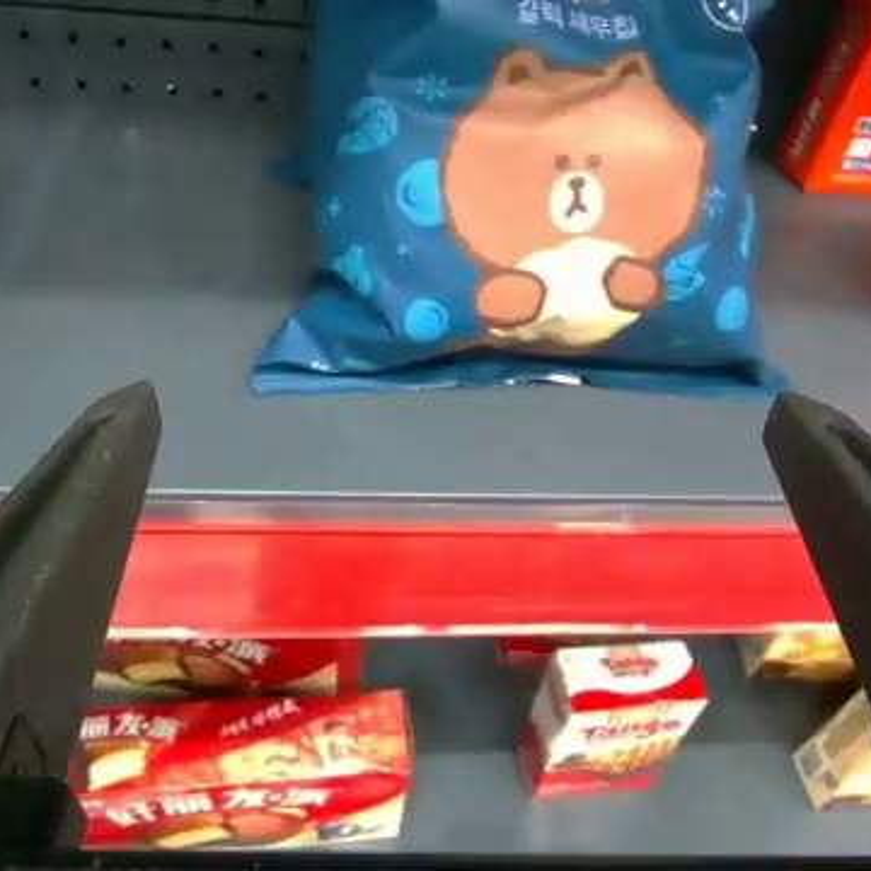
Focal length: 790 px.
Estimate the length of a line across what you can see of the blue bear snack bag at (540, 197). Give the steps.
Actual size ≈ 16.3 cm
Edge pixels: (315, 197), (748, 197)
Size in the image = 748 − 315 = 433 px
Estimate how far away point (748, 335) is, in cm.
32.0
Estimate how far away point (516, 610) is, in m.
0.279
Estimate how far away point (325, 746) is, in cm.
52.9
